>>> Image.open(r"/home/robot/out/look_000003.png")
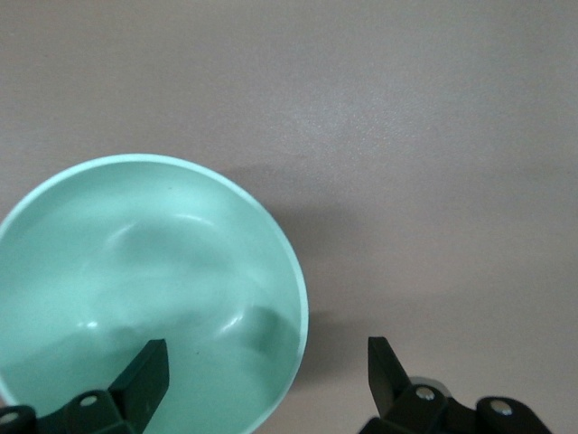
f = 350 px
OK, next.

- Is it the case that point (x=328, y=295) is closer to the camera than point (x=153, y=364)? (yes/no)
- No.
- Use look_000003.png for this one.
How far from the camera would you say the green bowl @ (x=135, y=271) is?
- About 0.185 m.
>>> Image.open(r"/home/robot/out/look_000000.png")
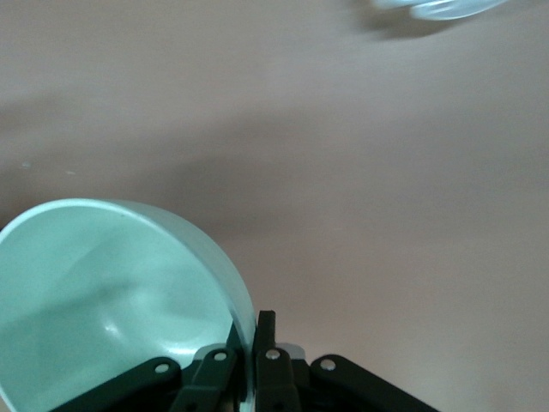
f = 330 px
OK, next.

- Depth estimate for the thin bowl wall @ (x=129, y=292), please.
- About 0.182 m.
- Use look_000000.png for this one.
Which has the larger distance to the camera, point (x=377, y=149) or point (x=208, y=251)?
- Point (x=377, y=149).
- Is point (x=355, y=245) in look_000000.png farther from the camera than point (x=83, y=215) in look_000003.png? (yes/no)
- Yes.
